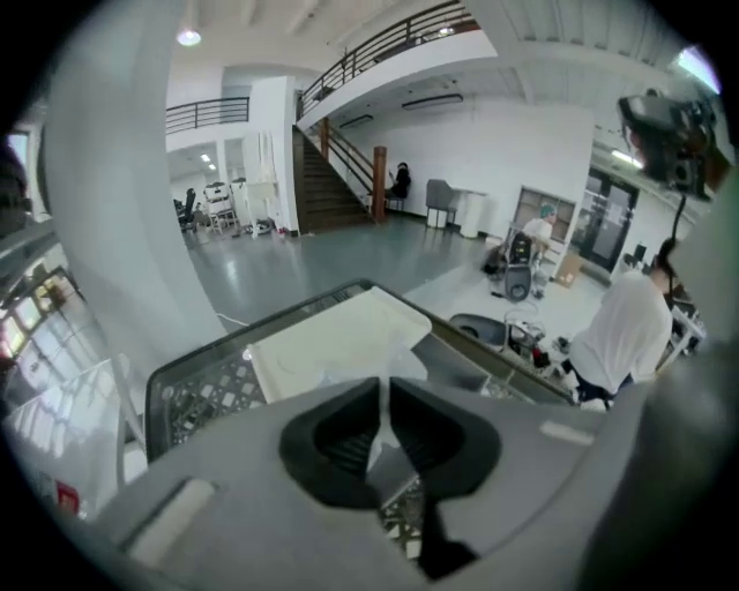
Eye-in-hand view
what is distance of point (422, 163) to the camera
3.191 m
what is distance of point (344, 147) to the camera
3.222 m
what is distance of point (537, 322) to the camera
1.359 m
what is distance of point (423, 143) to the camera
2.954 m
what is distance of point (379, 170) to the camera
2.550 m
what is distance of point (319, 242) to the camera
1.973 m
